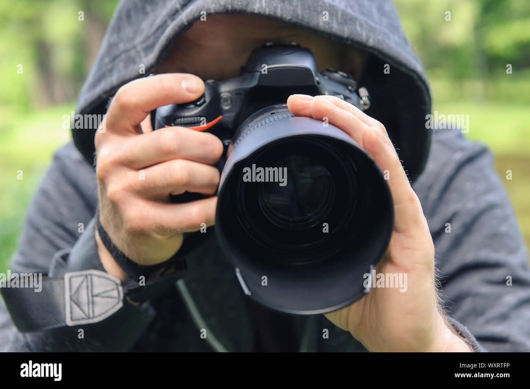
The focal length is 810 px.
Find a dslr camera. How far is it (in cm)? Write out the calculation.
Position in the image: (291, 183)
Endpoints: (249, 56), (334, 308)
Apparent size = √((334 − 249)² + (308 − 56)²) = 266 px
Real size ≈ 15.2 cm
Depth = focal length × real size / apparent size = 810 × 15.2 / 266 = 46.3 cm
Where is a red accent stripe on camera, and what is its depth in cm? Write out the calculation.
Position in the image: (206, 125)
Endpoints: (188, 128), (222, 117)
Apparent size = √((222 − 188)² + (128 − 117)²) = 36 px
Real size ≈ 2.1 cm
Depth = focal length × real size / apparent size = 810 × 2.1 / 36 = 47.2 cm
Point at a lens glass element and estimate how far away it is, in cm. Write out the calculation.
Position in the image: (298, 193)
Endpoints: (273, 222), (321, 165)
Apparent size = √((321 − 273)² + (222 − 165)²) = 75 px
Real size ≈ 4.3 cm
Depth = focal length × real size / apparent size = 810 × 4.3 / 75 = 46.4 cm
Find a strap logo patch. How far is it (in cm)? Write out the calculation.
Position in the image: (91, 296)
Endpoints: (65, 306), (121, 285)
Apparent size = √((121 − 65)² + (306 − 285)²) = 60 px
Real size ≈ 3.8 cm
Depth = focal length × real size / apparent size = 810 × 3.8 / 60 = 51.3 cm
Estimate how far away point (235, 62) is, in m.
0.542
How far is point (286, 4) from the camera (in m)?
0.492
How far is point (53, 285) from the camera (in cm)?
52.6
